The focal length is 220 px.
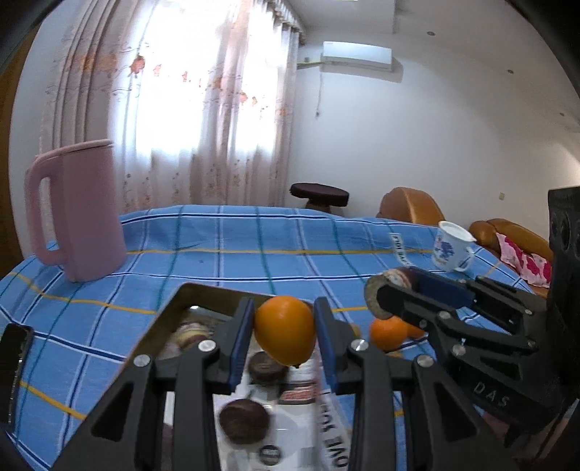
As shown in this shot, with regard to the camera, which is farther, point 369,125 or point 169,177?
point 369,125

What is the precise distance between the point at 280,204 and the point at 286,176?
13.19 inches

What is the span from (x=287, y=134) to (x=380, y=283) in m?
2.436

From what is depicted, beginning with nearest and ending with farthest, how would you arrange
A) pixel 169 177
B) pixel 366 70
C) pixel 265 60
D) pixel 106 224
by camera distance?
pixel 106 224 < pixel 169 177 < pixel 265 60 < pixel 366 70

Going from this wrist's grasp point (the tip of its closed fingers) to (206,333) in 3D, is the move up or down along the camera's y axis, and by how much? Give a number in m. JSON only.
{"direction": "down", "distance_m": 0.045}

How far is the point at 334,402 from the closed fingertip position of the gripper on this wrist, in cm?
11.7

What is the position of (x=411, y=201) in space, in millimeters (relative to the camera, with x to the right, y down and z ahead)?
(866, -316, 1300)

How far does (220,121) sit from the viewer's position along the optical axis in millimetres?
1226

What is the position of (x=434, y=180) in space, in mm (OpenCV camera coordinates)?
(1726, -777, 2032)

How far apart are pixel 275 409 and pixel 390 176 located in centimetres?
257.8

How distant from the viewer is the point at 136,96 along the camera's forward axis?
647mm

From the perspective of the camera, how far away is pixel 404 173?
7.037ft

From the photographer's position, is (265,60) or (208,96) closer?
(208,96)

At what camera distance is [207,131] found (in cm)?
118.1

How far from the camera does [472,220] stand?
6.467 ft

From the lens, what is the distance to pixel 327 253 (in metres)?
0.421

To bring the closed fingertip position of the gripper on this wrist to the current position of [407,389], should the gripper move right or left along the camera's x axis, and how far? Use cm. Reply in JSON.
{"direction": "right", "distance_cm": 4.6}

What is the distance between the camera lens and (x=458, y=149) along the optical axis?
177.1 cm

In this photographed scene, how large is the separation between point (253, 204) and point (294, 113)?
127.5 centimetres

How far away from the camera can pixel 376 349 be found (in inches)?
2.88

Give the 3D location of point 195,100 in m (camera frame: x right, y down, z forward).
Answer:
(-0.528, -0.881, 1.033)

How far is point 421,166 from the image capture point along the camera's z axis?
2035 millimetres

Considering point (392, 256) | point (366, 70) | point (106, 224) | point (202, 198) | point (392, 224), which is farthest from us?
point (366, 70)

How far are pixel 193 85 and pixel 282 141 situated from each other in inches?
53.43

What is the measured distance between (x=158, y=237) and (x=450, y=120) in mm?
2899

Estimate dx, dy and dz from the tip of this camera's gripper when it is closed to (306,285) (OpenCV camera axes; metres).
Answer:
(0.034, 0.022, 0.196)
